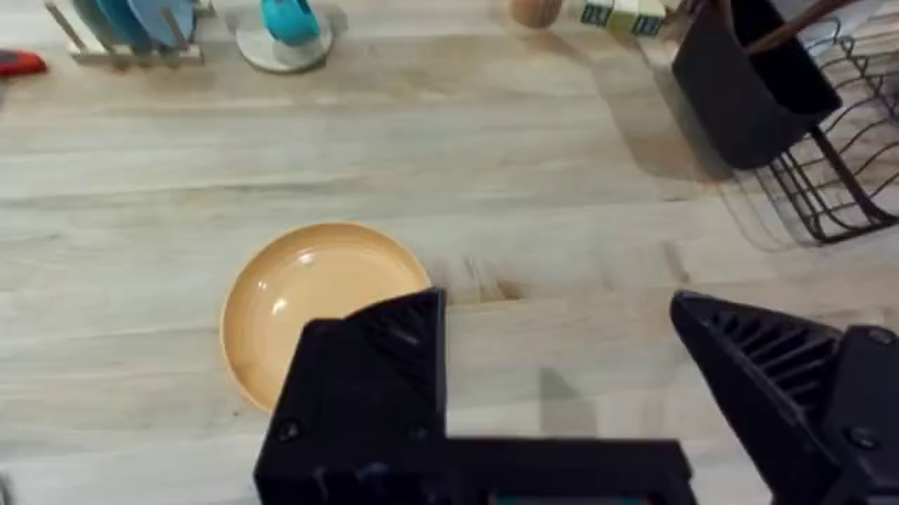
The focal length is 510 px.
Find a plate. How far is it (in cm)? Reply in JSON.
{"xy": [335, 267], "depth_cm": 46.7}
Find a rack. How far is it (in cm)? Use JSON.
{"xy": [832, 198], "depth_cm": 53.4}
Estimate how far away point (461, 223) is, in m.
0.494
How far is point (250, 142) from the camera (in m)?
0.514
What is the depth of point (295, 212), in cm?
48.6
